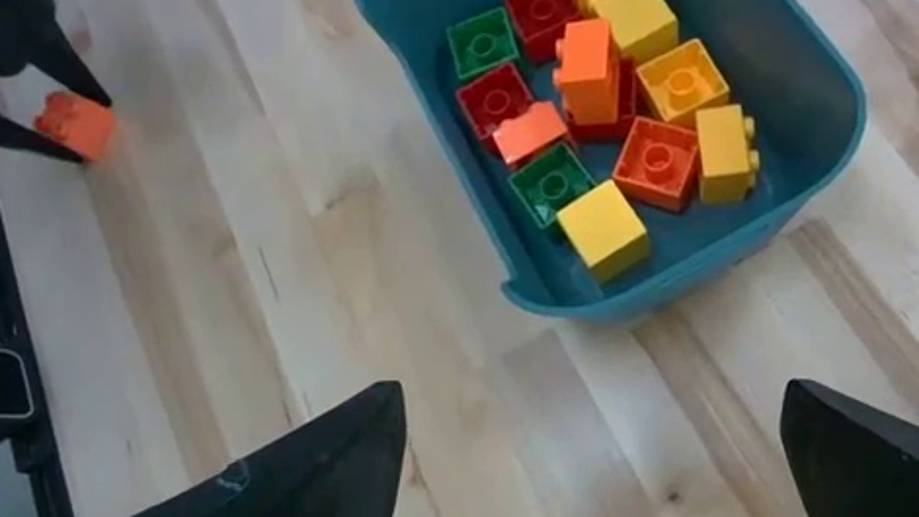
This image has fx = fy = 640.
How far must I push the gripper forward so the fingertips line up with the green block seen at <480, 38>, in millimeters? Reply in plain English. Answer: The fingertips would come level with the green block seen at <480, 38> after a forward move of 249 millimeters.
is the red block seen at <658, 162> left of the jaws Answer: No.
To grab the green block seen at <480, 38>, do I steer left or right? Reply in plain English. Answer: To bring the tool in line with the green block seen at <480, 38>, nudge it left.
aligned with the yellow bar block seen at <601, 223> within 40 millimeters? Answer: Yes.
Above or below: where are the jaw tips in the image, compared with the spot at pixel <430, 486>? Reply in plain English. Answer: In the image, the jaw tips are above the spot at pixel <430, 486>.
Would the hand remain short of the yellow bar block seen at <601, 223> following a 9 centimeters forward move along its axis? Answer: Yes.
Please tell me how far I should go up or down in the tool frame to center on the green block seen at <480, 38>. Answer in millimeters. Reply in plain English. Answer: The up/down move of the end effector in its own frame that lines it up with the green block seen at <480, 38> is 69 millimeters up.
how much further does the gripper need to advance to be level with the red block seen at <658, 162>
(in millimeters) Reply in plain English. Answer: The approach-axis offset between the TCP and the red block seen at <658, 162> is 205 millimeters.
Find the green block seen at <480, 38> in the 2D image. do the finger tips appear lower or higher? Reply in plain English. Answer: The finger tips are lower in the 2D image.
